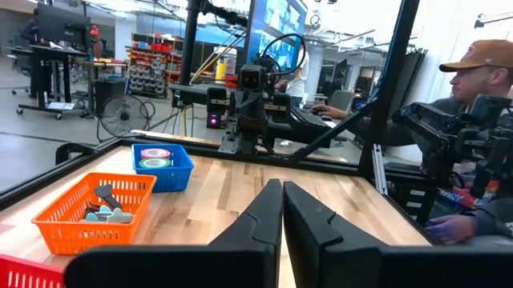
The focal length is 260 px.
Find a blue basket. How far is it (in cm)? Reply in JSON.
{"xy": [173, 176], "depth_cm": 51.3}
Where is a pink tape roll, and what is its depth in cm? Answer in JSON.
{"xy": [155, 152], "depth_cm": 58.5}
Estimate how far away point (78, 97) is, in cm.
329.8
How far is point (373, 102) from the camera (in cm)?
72.8
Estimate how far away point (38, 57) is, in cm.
276.2
